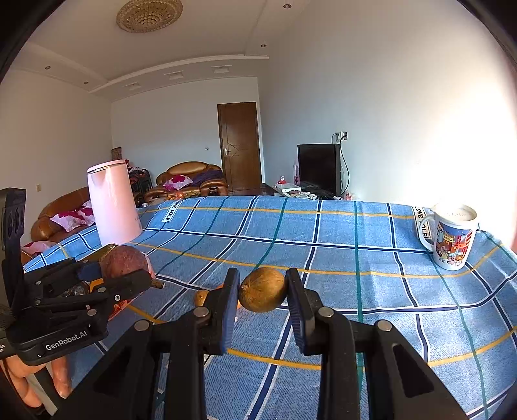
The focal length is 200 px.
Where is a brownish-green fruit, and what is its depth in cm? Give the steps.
Position in the image: (262, 290)
Edges: (244, 278), (281, 302)
Size in the image = √((281 − 244)² + (302 − 278)²) = 44 px
True size ≈ 2.4 cm
Depth = focal length × true size ÷ size in the image = 200 × 2.4 ÷ 44 = 10.9 cm
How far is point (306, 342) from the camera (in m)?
0.061
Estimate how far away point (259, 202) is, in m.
0.455
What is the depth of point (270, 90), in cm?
311.1
